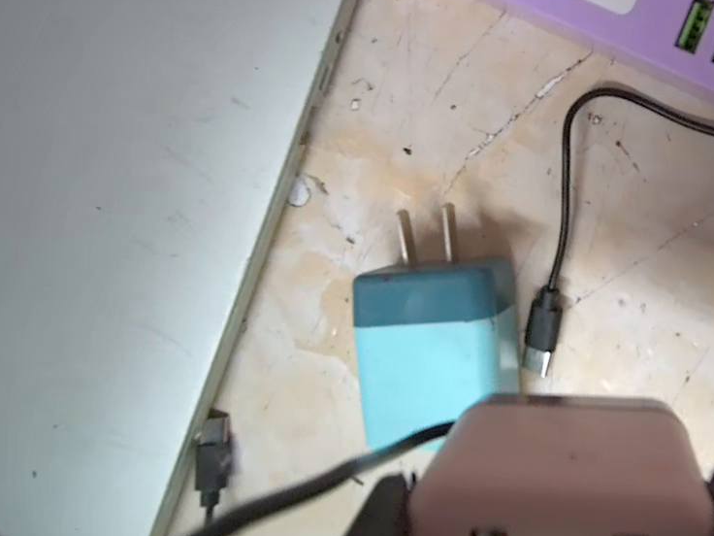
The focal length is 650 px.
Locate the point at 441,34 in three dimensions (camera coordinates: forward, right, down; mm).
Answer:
(194, 25, -66)

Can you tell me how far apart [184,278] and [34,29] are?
0.310 ft

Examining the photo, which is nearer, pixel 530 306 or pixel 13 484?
pixel 530 306

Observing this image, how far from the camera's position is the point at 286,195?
0.726 feet

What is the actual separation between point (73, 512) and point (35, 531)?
1.8 cm

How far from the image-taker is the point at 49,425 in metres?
0.27

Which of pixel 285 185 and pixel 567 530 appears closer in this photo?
pixel 567 530

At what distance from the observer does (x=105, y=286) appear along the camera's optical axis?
0.816 ft

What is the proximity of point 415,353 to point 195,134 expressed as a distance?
0.324 ft

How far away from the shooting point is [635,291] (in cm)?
17.6

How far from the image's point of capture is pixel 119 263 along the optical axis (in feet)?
0.80

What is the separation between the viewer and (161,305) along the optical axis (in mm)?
239

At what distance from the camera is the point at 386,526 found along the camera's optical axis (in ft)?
0.28

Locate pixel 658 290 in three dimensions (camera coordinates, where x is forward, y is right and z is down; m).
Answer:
(0.173, 0.085, 0.007)

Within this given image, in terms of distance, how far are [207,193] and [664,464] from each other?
0.560ft

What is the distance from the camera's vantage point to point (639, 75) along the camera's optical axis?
16.6cm

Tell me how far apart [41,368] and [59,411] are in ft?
0.05

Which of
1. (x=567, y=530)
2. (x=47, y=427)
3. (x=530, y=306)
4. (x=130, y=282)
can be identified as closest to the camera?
(x=567, y=530)

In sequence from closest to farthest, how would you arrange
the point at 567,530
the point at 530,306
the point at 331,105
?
the point at 567,530
the point at 530,306
the point at 331,105

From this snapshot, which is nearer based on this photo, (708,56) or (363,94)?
(708,56)

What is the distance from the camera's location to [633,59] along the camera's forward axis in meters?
0.14

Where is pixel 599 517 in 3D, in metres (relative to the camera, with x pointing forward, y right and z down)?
(0.080, 0.030, 0.029)

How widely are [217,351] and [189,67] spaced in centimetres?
8.4
